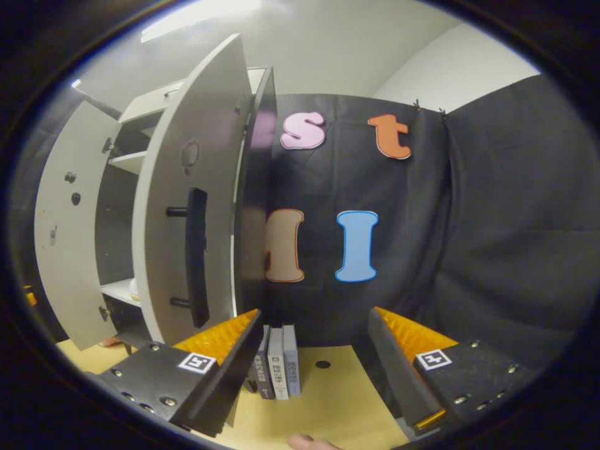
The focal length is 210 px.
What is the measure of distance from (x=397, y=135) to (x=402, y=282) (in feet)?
2.413

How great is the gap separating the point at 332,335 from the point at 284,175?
802mm

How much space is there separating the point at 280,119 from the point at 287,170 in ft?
1.000

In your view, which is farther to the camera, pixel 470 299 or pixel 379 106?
pixel 379 106

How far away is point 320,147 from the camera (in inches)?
30.11

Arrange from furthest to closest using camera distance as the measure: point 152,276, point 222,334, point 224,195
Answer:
point 224,195
point 152,276
point 222,334

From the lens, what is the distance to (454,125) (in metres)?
0.641

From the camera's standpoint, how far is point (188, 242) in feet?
0.527

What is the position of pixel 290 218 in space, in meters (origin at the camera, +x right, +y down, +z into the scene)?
(-0.034, -0.028, 0.750)

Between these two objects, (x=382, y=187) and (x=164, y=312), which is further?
(x=382, y=187)

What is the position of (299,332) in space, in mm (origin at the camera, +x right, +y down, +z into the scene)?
(-12, 528, 751)

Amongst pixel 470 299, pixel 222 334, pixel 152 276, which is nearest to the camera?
pixel 222 334

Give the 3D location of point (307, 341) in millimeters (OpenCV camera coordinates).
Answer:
(25, 590, 753)

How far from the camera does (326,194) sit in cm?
75.3

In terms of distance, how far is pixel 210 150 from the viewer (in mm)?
247

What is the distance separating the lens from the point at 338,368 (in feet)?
1.886

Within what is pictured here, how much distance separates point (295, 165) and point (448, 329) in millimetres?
1024

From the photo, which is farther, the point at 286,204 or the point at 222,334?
the point at 286,204

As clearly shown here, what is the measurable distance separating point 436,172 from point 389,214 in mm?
319

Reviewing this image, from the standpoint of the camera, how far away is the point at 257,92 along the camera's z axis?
1.278 feet

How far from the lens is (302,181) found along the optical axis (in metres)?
0.758

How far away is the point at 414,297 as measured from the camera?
731 millimetres

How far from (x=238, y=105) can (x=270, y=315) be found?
2.658 feet
